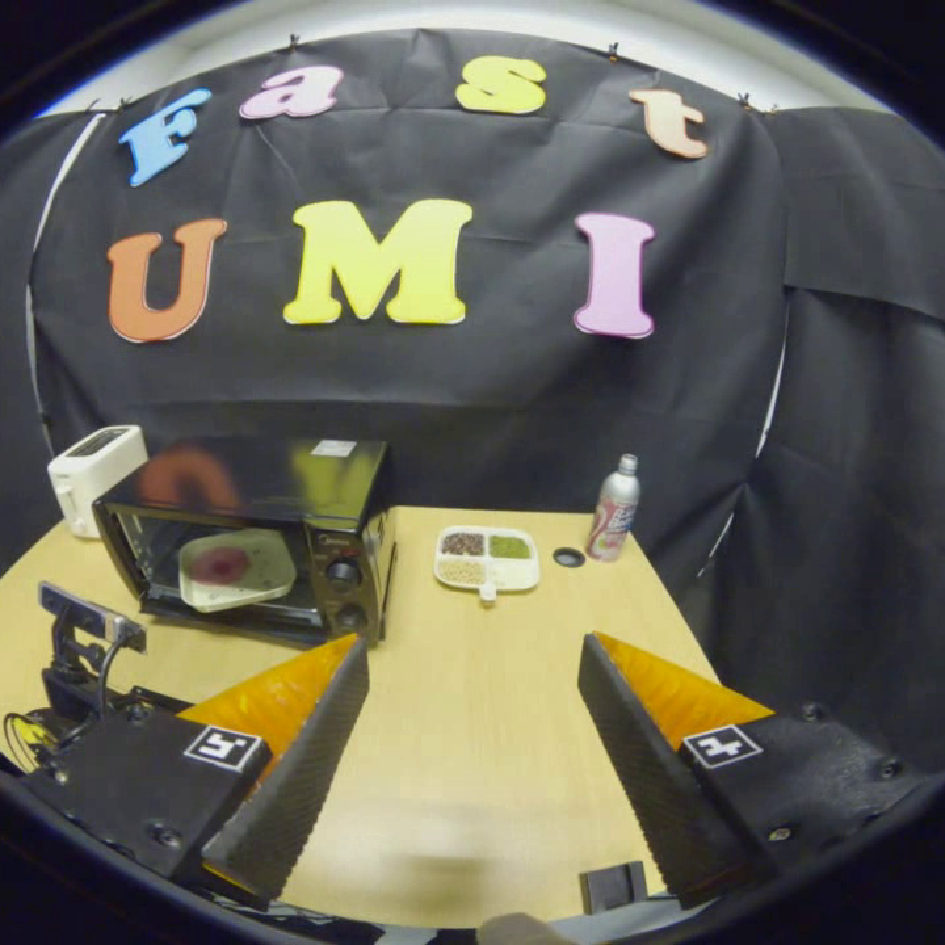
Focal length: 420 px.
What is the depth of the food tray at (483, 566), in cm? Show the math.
Actual span ~ 15.7 cm
Edges: (434, 560), (538, 567)
Span in pixels = sqrt((538 - 434)**2 + (567 - 560)**2) = 104 px
Distance = focal length * actual span / span in pixels = 420 * 15.7 / 104 = 63.4 cm
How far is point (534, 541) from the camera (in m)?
0.71
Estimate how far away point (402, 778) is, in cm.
29.0
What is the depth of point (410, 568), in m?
0.62
